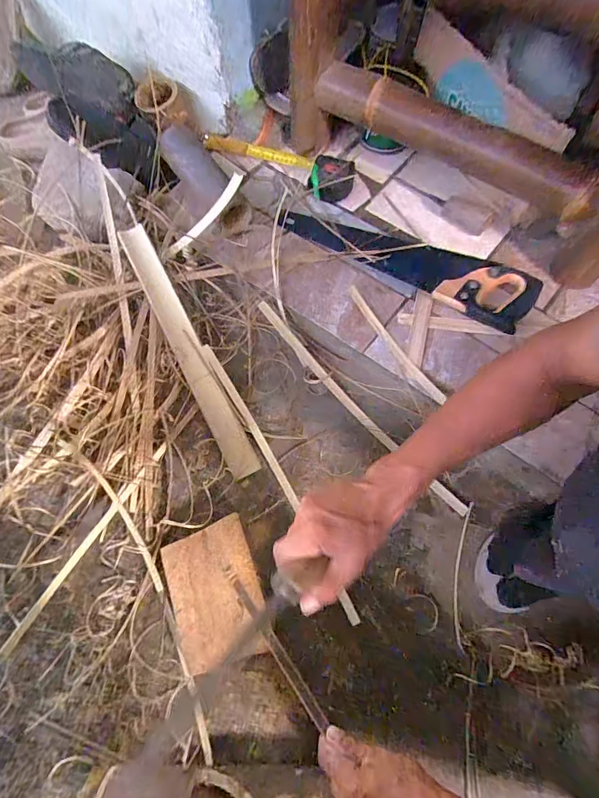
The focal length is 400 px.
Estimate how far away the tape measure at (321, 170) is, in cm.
76.8
